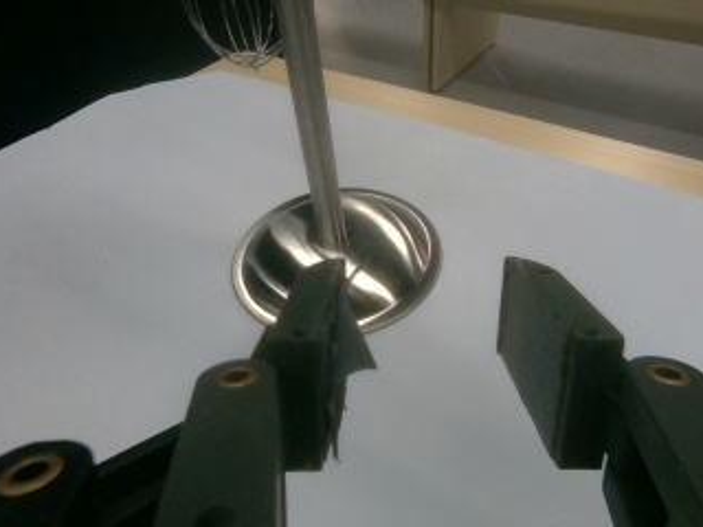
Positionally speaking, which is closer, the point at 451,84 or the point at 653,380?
the point at 653,380

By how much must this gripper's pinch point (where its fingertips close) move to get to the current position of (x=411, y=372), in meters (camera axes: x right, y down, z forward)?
(0.019, 0.056, 0.163)

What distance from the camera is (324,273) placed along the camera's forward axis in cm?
10.0

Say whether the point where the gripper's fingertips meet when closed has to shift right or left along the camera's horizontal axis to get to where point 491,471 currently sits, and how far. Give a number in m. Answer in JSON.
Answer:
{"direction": "right", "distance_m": 0.053}

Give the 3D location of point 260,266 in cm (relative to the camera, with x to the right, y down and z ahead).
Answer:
(-6.1, 0.2, 32.7)

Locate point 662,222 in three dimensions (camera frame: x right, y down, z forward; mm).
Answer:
(230, -30, 338)

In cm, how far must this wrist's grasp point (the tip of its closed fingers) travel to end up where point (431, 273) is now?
21.1

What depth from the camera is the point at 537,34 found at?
2195 millimetres

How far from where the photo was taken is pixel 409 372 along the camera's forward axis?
274mm

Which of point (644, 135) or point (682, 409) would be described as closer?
point (682, 409)

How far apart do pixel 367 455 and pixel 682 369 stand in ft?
0.656

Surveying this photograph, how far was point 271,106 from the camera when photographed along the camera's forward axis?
1.614ft

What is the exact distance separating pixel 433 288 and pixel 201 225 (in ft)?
0.611

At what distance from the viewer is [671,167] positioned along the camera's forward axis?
40.9 centimetres

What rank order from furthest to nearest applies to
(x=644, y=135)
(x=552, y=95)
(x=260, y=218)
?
(x=552, y=95) → (x=644, y=135) → (x=260, y=218)

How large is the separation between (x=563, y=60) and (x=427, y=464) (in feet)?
7.247

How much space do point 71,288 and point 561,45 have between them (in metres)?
2.348

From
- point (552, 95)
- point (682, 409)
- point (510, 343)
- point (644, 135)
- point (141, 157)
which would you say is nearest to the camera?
point (682, 409)

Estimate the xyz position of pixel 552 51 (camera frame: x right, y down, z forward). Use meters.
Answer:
(0.902, -0.951, 2.077)

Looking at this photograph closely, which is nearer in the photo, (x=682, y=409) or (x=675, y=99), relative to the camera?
(x=682, y=409)

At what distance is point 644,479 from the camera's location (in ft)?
0.204

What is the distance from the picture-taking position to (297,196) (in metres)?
0.380

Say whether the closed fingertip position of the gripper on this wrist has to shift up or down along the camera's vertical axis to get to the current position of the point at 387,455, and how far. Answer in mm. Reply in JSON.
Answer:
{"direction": "down", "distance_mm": 92}

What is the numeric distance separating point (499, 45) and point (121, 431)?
231.5 centimetres

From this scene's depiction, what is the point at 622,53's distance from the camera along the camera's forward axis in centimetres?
200.7

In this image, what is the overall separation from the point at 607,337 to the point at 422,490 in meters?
0.190

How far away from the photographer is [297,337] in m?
0.076
